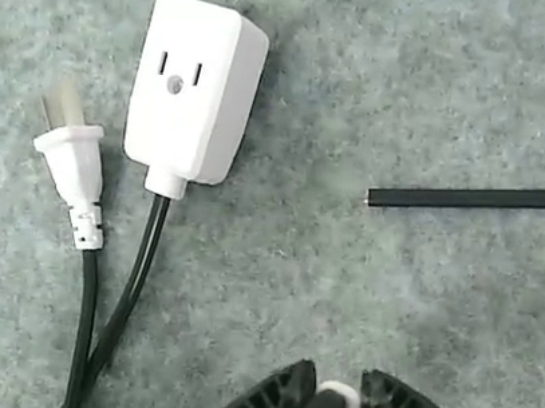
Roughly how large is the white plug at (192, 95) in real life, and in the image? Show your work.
True span ≈ 6.0 cm
Opposite edges: (165, 195), (217, 5)
Span in pixels = √((217 - 165)² + (195 - 5)²) = 197 px
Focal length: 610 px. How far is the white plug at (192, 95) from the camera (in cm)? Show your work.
Distance from the camera = focal length · true span / span in pixels = 610 · 6.0 / 197 = 18.6 cm
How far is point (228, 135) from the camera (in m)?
0.194
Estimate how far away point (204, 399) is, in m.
0.204
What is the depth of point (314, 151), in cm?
20.6
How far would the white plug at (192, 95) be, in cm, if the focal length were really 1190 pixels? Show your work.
Distance from the camera = focal length · true span / span in pixels = 1190 · 6.0 / 197 = 36.2 cm
